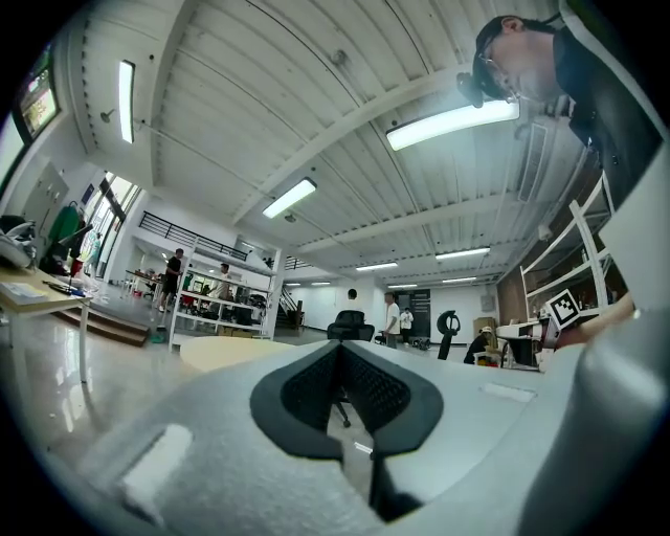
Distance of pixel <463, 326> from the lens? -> approx. 4.65 metres
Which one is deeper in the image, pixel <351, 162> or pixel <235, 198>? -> pixel <235, 198>
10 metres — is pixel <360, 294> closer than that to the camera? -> yes
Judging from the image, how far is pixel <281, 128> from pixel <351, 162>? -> approx. 0.93 metres
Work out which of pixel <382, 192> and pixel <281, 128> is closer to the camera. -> pixel <281, 128>
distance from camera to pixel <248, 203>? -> approx. 2.52 metres
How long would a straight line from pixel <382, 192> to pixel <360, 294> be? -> approx. 3.94 metres
